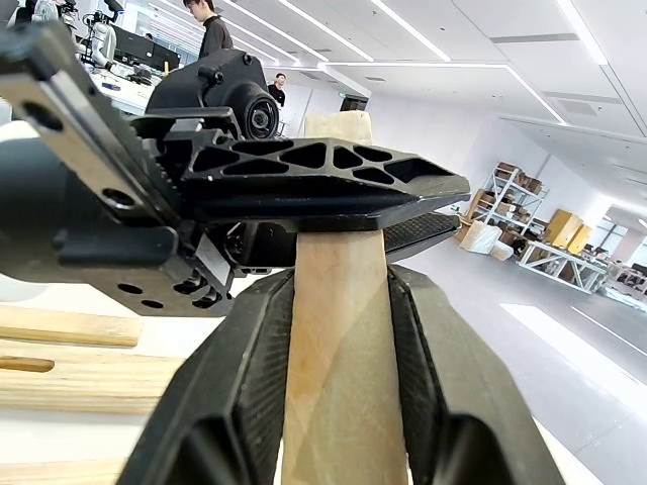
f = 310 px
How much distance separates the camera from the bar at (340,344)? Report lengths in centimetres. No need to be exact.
8 centimeters

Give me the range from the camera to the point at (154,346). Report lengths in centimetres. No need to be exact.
27 centimeters

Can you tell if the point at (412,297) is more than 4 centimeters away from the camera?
yes

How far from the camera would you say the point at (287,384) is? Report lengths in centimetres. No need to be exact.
8 centimeters

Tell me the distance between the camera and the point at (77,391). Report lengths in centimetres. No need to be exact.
21 centimeters

